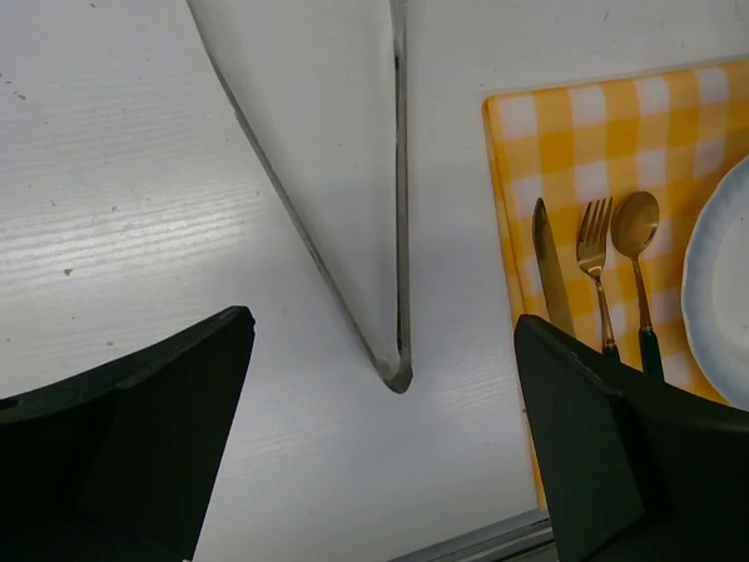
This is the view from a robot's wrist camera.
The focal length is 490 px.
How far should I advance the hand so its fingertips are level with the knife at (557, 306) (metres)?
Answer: 0.114 m.
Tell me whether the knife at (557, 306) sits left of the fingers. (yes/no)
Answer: No.
